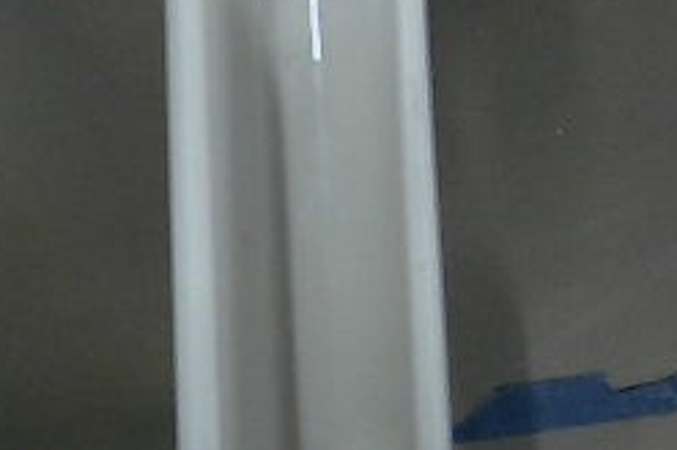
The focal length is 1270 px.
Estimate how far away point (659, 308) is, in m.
0.24
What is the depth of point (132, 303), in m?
0.24
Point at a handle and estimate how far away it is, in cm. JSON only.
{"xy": [316, 426], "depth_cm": 15.3}
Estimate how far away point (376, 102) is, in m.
0.15
